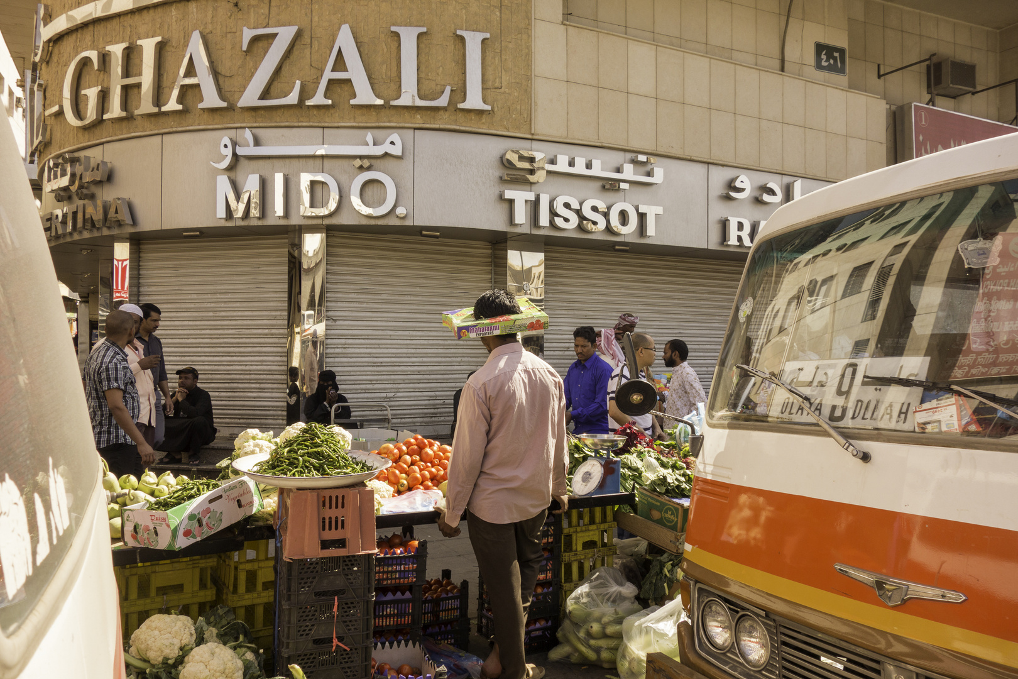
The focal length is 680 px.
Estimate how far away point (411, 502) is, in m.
4.227
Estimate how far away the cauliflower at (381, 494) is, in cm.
430.1
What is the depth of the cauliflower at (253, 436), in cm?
497.7
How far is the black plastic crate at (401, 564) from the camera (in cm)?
393.6
